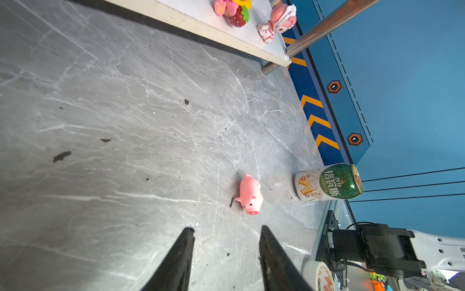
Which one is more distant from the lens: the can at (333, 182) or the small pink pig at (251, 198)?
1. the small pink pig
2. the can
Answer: 2
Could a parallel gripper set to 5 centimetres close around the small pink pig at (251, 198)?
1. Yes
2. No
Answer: 1
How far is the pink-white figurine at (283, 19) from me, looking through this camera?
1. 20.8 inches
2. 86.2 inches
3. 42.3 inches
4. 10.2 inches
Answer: 4
